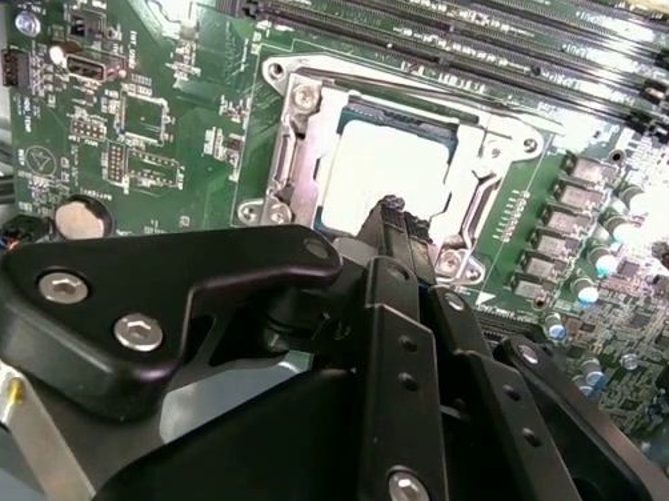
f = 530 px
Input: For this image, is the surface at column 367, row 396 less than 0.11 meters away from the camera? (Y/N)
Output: Y
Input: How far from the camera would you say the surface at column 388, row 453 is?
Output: Its depth is about 0.065 meters.
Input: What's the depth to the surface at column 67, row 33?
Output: Close to 0.187 meters.
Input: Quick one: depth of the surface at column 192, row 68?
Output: Around 0.191 meters.
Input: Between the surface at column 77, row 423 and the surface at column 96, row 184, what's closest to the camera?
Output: The surface at column 77, row 423 is closer.
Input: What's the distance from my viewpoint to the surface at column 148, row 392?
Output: Around 0.069 meters.
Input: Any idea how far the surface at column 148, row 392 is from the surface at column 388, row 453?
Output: The distance is about 0.032 meters.
